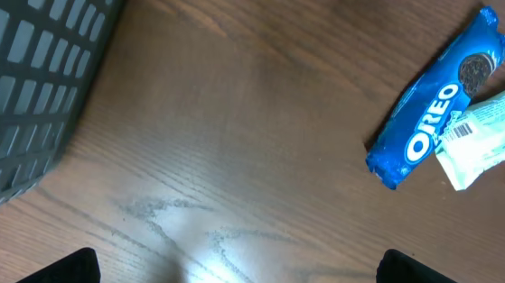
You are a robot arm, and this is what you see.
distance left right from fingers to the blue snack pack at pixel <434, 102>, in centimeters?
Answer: Looks like 20.1 cm to the right.
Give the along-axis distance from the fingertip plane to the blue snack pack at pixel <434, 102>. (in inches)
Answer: About 8.7 in along the axis.
